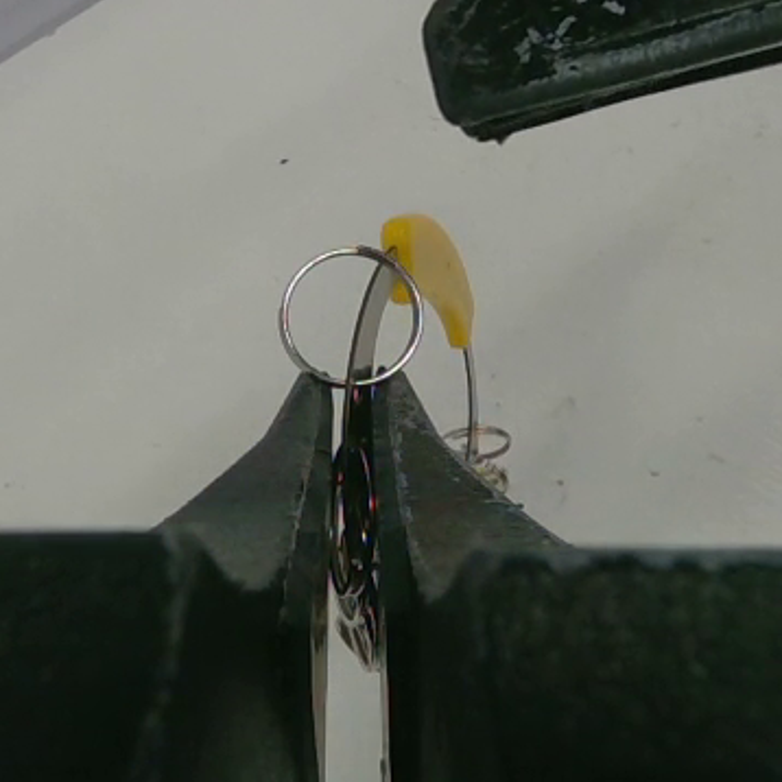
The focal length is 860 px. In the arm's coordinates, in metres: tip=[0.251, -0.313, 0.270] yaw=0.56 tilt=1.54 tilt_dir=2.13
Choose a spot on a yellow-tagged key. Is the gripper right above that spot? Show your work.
Yellow-tagged key: pixel (429, 254)
Going straight down, the gripper lands at: (417, 704)
Gap right in the image: about 0.012 m
Gap up in the image: about 0.038 m
Image right, in the arm's axes = (cos(yaw), sin(yaw)) = (cos(0.56), sin(0.56)) = (0.847, 0.531)
Image up, in the arm's axes = (-sin(yaw), cos(yaw)) = (-0.531, 0.847)
Move = gap right * image right + gap up * image up = 0.012 * (0.847, 0.531) + 0.038 * (-0.531, 0.847) = (-0.010, 0.039) m
New position = tip + move = (0.251, -0.313) + (-0.010, 0.039) = (0.241, -0.274) m
Length of the move = sqrt((-0.010)^2 + 0.039^2) = 0.040 m
Lined up (within 0.02 m)? 0.040 >= 0.02, so no
